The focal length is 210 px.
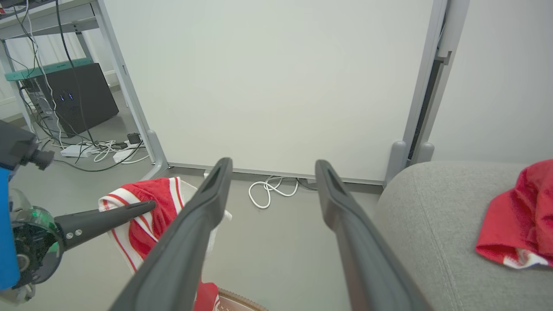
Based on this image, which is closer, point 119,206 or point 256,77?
point 119,206

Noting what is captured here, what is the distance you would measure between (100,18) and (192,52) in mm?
364

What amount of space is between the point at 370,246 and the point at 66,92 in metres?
2.120

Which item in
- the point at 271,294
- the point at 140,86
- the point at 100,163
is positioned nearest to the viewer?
the point at 271,294

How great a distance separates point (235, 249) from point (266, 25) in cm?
65.4

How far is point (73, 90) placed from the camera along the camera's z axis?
1.504 meters

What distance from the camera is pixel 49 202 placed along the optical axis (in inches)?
34.79

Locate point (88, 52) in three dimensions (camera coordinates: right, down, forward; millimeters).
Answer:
(-1659, -912, 1799)

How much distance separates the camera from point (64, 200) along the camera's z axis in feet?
2.936

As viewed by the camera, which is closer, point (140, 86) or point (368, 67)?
point (368, 67)

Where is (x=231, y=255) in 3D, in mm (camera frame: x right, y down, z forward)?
(-129, 298, 626)

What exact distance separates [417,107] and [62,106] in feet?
6.876

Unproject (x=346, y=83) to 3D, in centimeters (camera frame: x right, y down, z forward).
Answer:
(20.5, -20.3, 59.7)

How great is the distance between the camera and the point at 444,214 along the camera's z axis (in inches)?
10.81

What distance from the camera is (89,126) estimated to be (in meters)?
1.671

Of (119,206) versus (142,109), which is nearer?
(119,206)

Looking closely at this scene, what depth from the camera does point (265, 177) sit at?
3.059 ft

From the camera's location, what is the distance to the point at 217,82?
69.6cm

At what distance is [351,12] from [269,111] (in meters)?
0.349

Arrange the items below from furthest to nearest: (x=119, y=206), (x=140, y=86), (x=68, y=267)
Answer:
(x=140, y=86) > (x=68, y=267) > (x=119, y=206)

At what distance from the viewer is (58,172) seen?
3.609ft

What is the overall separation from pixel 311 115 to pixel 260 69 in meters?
0.213

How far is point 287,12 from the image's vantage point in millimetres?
542
